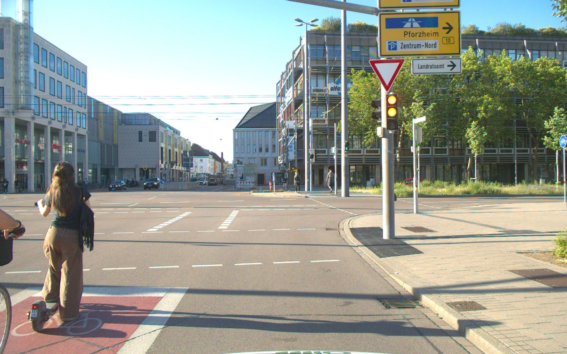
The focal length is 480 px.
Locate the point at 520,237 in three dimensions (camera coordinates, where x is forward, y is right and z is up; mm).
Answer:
(10702, 5213, -1345)

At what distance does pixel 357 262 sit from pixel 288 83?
67.9 metres

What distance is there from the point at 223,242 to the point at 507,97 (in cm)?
5605

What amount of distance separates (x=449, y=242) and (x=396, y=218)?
5.75 m

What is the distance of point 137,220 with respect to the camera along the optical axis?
15.9m

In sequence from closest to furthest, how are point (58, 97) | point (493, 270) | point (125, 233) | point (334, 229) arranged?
point (493, 270) < point (125, 233) < point (334, 229) < point (58, 97)

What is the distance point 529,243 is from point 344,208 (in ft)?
39.2

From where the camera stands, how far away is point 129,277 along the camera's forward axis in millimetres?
7112

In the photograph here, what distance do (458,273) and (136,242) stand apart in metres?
6.79

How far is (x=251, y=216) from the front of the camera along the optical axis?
17.7 metres

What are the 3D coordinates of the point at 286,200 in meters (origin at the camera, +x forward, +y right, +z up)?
(25.97, -0.10, -1.38)

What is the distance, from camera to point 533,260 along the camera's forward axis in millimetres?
7793

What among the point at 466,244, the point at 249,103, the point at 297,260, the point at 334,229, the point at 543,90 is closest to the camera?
the point at 297,260

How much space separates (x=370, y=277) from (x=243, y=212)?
12.2 metres

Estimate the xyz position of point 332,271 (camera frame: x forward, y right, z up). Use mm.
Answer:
(7617, 710, -1483)

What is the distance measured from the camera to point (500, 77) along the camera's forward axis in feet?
184

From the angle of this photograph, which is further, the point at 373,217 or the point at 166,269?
the point at 373,217

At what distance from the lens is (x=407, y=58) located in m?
11.3

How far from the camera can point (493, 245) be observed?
9533 millimetres

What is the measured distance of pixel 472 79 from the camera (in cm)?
5890

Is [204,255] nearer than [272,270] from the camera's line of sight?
No

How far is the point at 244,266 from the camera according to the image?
26.1 ft

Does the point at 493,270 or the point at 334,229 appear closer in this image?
the point at 493,270
